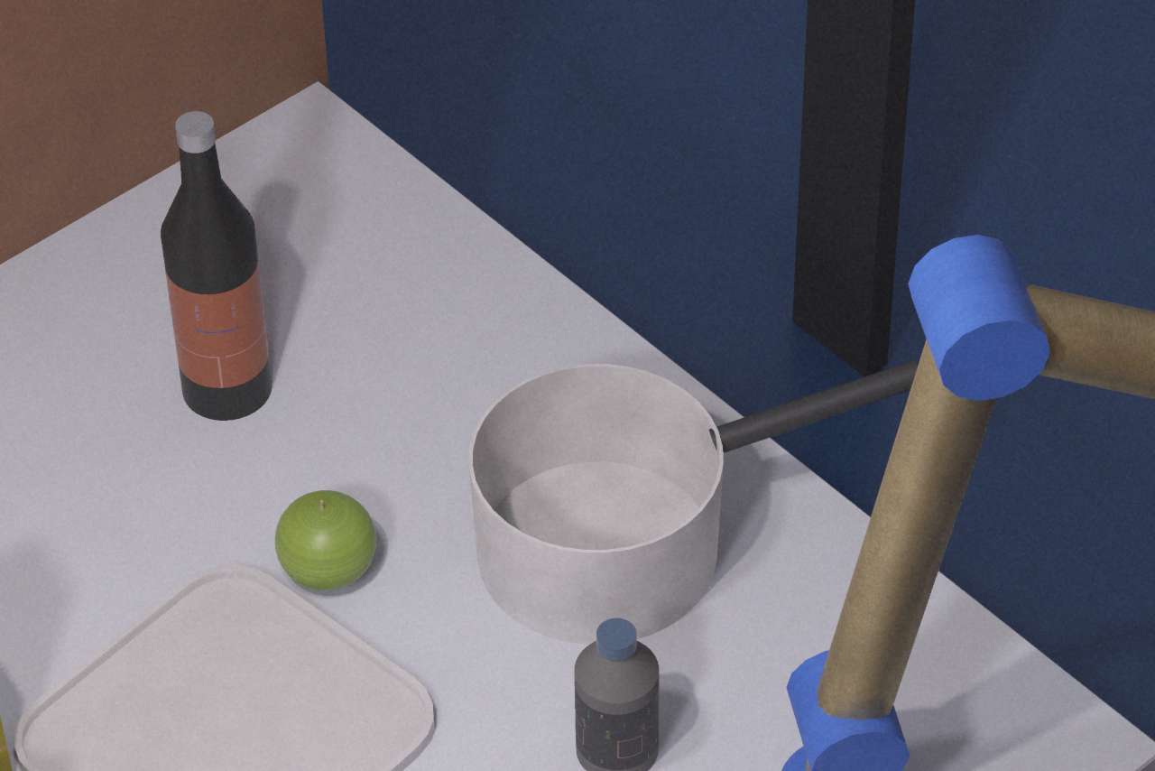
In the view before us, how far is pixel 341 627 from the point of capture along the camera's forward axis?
2740 mm

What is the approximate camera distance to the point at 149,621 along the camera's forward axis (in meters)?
2.753

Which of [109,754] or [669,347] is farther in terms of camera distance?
[669,347]

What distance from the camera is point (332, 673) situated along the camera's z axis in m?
2.721

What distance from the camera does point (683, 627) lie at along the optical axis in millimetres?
2752

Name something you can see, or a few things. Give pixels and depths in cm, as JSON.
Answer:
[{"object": "bottle", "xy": [616, 701], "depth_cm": 257.8}]

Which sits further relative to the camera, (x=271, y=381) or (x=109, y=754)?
(x=271, y=381)

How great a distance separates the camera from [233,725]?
2.687 metres

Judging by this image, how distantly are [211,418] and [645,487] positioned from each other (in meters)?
0.372

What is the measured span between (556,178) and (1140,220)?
0.732 m

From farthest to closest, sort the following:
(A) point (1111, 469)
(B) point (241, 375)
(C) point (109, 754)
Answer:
(A) point (1111, 469) > (B) point (241, 375) > (C) point (109, 754)

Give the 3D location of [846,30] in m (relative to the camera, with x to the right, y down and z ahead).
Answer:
(0.295, -0.389, 3.805)

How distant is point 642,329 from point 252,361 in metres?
1.374

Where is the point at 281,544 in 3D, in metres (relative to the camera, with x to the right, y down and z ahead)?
(-0.234, 0.126, 2.748)

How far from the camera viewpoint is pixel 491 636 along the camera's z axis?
9.016ft

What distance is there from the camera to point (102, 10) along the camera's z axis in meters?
2.951

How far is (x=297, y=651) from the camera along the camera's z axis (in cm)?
273.7

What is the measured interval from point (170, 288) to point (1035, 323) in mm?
869
